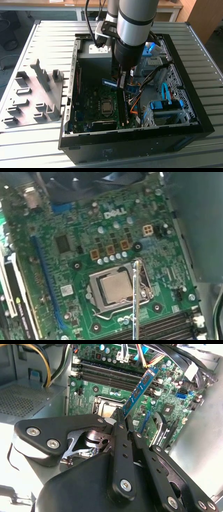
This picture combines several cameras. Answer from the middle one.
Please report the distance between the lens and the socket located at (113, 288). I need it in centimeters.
Roughly 27.4 centimeters.

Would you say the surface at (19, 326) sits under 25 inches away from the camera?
Yes.

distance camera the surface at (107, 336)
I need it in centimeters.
Roughly 27.0 centimeters.

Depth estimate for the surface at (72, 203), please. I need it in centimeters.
Roughly 28.6 centimeters.

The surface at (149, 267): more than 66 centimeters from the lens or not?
No.

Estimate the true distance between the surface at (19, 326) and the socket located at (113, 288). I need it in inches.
Roughly 4.6 inches.

